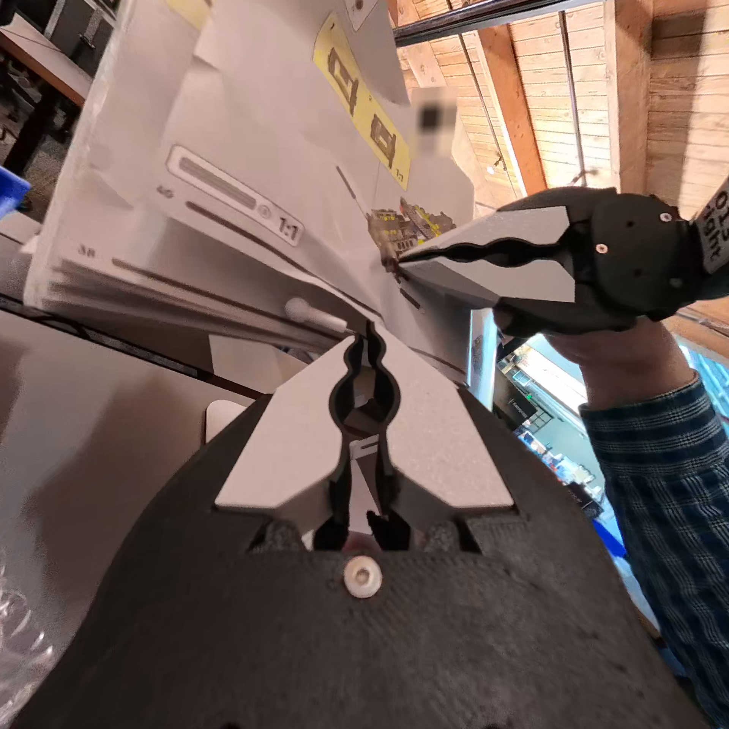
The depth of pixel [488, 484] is 6.8 cm.
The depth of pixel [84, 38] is 139.7 cm.
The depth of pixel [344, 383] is 10.0 cm.
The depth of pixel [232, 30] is 11.6 cm.
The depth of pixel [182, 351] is 34.6 cm.
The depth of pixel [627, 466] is 24.9 cm.
